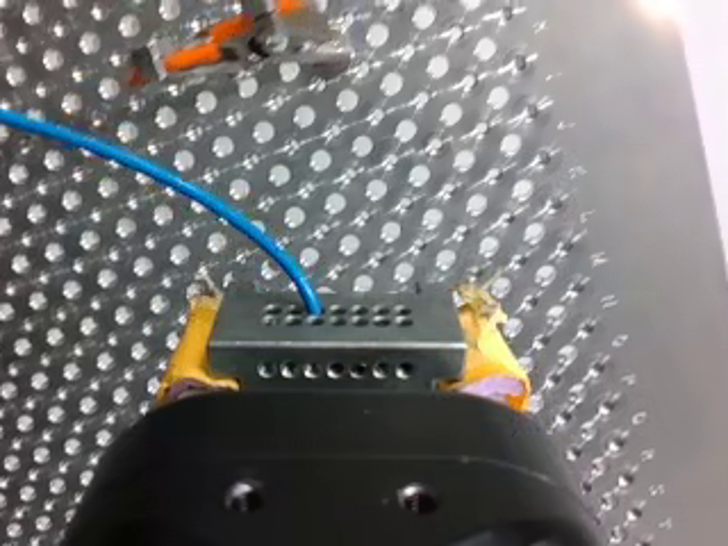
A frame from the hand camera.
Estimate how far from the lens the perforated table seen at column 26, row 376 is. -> Around 354 mm
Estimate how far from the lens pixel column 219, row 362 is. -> Around 112 mm
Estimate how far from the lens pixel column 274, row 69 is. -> Around 296 mm
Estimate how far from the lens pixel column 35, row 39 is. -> Around 301 mm
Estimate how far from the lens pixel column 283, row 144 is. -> Around 304 mm
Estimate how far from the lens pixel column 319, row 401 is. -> Around 87 mm
